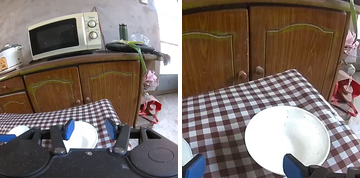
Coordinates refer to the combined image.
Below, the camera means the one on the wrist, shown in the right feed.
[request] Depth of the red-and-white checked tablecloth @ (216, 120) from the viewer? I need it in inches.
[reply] around 14.9 in
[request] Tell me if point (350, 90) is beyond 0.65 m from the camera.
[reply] yes
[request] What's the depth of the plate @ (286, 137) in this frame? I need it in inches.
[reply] around 13.8 in
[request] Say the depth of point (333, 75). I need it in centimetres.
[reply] around 74.6 cm
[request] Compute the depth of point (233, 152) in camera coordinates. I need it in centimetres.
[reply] around 31.9 cm
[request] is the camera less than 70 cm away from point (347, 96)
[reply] no
